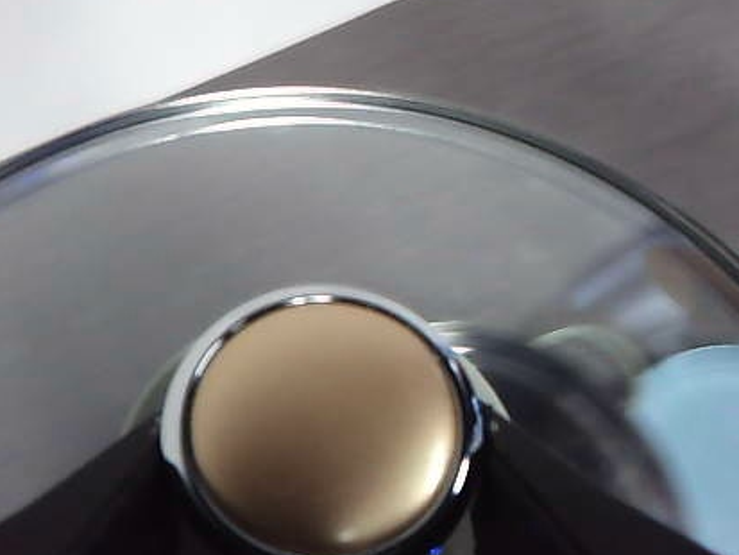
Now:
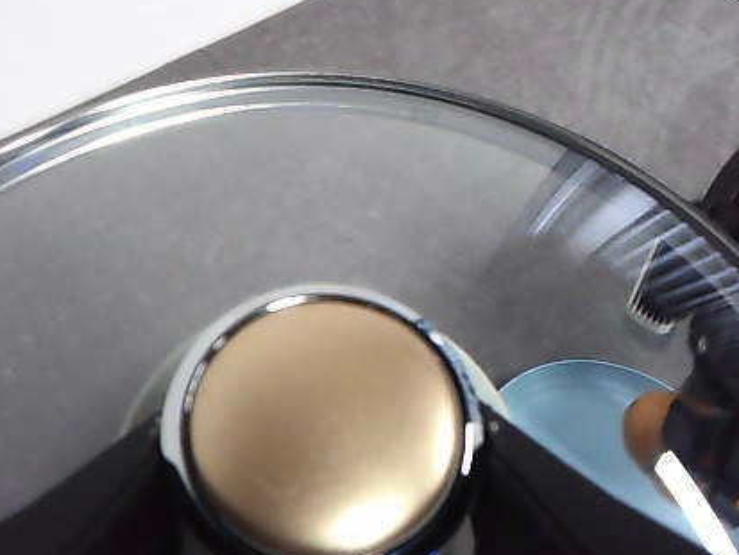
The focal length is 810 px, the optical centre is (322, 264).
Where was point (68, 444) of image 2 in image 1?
hidden
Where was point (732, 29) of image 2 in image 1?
out of view
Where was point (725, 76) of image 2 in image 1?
out of view
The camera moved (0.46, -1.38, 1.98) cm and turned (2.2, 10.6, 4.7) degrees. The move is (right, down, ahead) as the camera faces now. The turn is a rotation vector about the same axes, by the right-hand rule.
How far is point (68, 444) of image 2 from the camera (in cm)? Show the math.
Match in image 1: hidden, so can't triangulate
Estimated depth: about 18.0 cm
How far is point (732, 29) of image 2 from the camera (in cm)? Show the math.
Match in image 1: out of view, so can't triangulate
Estimated depth: about 94.4 cm
